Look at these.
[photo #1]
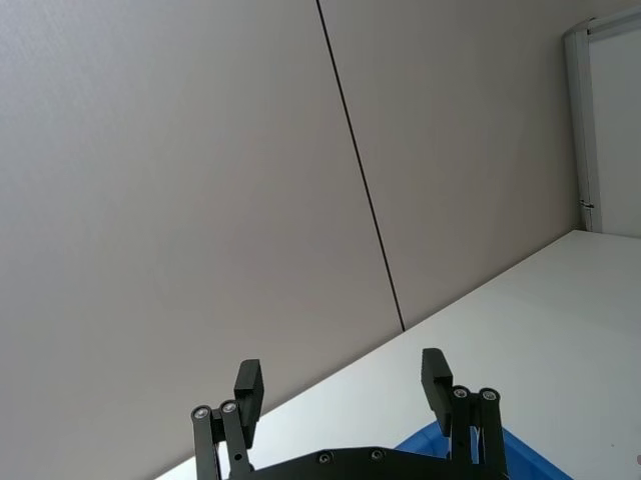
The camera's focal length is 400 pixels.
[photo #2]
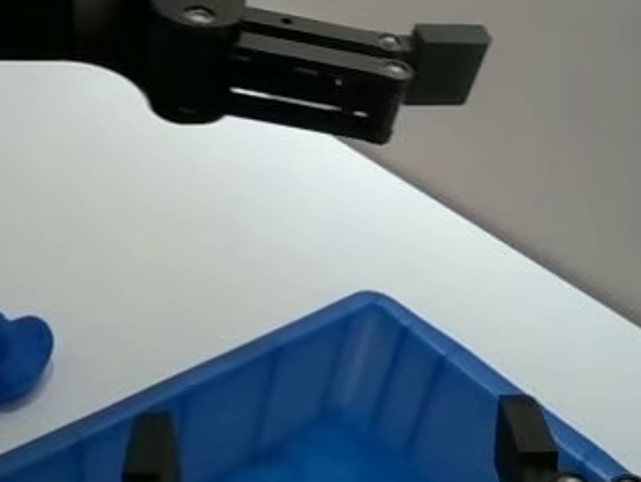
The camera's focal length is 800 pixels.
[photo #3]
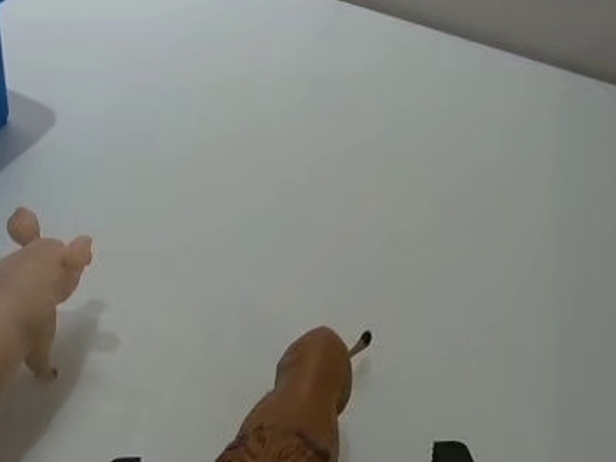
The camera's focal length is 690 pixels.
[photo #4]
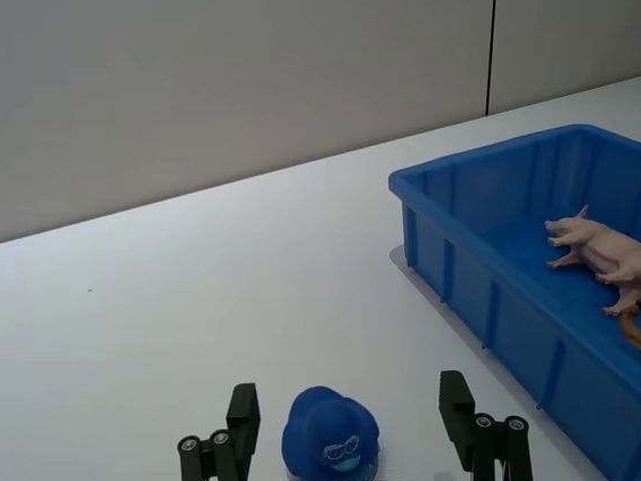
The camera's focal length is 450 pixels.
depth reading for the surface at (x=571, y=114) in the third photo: 42.7 cm
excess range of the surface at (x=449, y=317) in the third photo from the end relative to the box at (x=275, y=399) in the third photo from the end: 15.1 cm
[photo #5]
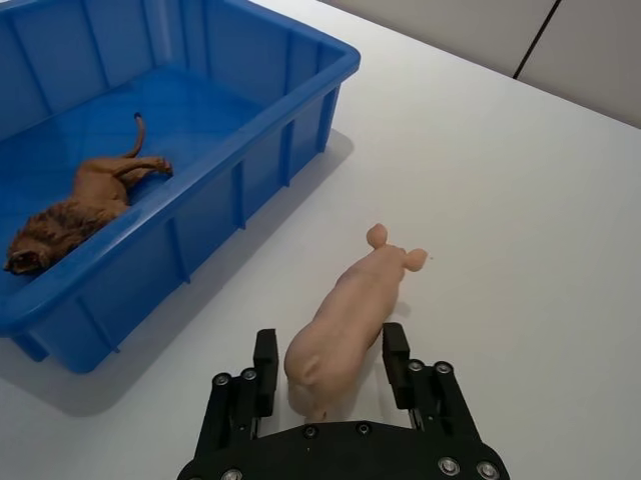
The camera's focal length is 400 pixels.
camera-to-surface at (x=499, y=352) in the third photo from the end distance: 27.5 cm
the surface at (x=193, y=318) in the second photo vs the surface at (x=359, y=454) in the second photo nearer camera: The surface at (x=359, y=454) in the second photo
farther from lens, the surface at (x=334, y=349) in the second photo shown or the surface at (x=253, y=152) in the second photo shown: The surface at (x=253, y=152) in the second photo shown
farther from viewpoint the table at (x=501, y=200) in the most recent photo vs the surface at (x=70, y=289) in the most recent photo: The table at (x=501, y=200) in the most recent photo
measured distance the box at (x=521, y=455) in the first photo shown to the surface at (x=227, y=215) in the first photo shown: 36.6 cm
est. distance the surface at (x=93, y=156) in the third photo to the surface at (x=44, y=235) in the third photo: 5.7 cm
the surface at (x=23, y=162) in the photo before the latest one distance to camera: 43.4 cm
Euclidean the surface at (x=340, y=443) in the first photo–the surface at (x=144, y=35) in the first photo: 48.3 cm
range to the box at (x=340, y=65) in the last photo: 23.4 cm
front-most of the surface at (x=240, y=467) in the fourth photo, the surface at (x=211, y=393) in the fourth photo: The surface at (x=240, y=467) in the fourth photo
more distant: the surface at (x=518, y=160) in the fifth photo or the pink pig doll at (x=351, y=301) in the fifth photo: The surface at (x=518, y=160) in the fifth photo
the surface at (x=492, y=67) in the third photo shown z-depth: 45.4 cm
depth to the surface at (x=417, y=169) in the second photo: 64.3 cm
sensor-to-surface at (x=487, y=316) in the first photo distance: 57.4 cm
